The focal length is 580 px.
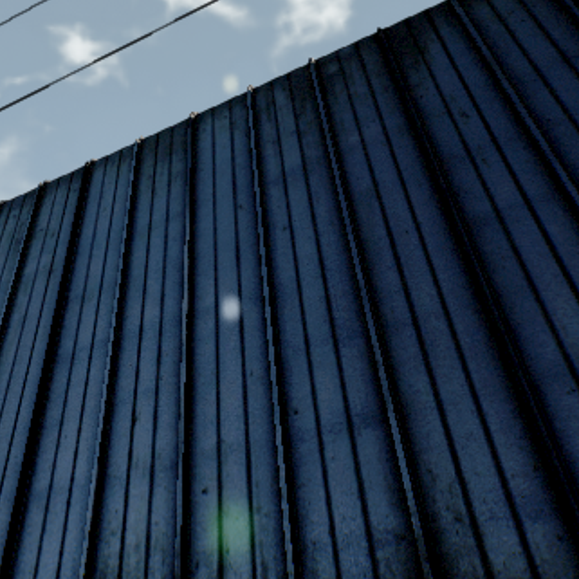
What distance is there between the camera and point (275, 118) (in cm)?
1100

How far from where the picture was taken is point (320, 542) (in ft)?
23.1

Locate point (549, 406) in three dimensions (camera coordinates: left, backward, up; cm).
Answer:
(-269, -674, -115)

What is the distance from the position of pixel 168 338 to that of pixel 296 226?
2727mm

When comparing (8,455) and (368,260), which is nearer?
(368,260)

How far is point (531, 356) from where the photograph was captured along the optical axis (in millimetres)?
7037

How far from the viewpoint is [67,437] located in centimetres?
926

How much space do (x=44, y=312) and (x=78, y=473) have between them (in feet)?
11.4

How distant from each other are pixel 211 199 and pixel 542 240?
5.58 metres

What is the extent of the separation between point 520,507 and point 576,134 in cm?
485

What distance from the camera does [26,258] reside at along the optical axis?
480 inches

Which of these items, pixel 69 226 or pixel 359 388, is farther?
pixel 69 226

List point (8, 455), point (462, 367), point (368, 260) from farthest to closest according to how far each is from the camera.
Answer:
point (8, 455) → point (368, 260) → point (462, 367)

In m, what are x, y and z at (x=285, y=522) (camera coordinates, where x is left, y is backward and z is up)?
(0.09, -7.18, -2.55)

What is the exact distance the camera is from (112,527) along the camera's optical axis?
8199 mm

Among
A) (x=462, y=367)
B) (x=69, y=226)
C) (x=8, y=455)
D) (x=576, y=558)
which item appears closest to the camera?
(x=576, y=558)

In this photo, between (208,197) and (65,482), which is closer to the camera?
(65,482)

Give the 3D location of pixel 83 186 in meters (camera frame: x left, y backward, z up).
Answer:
(4.68, -12.51, 2.33)

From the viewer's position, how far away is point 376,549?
22.3 ft

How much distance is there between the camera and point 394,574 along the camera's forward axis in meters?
6.63

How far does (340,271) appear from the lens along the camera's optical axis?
28.3ft

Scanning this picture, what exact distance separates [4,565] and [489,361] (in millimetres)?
7036

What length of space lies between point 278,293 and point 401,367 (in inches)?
86.6
